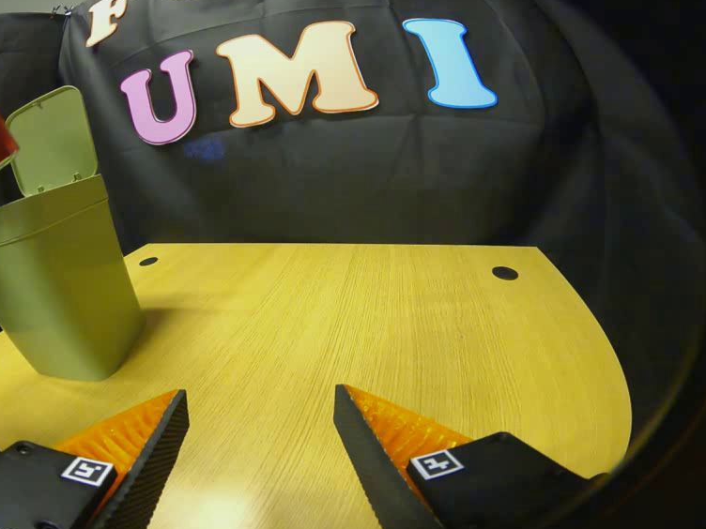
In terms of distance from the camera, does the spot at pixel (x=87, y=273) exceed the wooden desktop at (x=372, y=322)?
no

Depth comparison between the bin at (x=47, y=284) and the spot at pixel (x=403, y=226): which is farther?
spot at pixel (x=403, y=226)

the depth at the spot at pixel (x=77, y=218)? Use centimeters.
25.8

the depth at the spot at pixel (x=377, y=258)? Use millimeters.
664

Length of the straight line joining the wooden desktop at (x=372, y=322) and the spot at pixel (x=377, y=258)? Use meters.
0.244

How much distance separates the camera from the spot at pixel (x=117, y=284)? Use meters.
0.350

